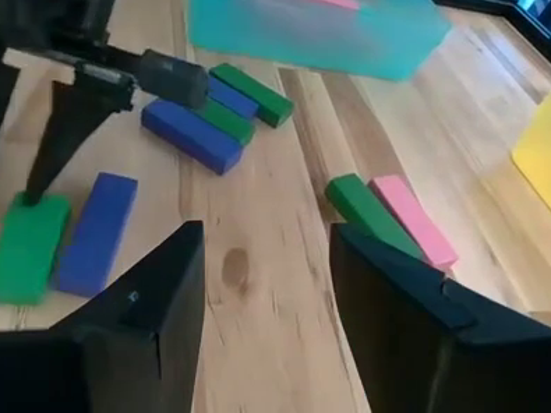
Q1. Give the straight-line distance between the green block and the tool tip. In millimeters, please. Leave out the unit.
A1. 173

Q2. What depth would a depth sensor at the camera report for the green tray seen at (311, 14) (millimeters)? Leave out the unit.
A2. 405

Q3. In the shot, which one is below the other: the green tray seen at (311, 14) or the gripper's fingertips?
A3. the gripper's fingertips

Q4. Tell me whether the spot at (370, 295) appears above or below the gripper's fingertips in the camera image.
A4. below

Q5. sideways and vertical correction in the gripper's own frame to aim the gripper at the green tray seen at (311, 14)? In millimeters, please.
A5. right: 56, up: 37

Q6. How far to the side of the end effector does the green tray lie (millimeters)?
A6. right: 56

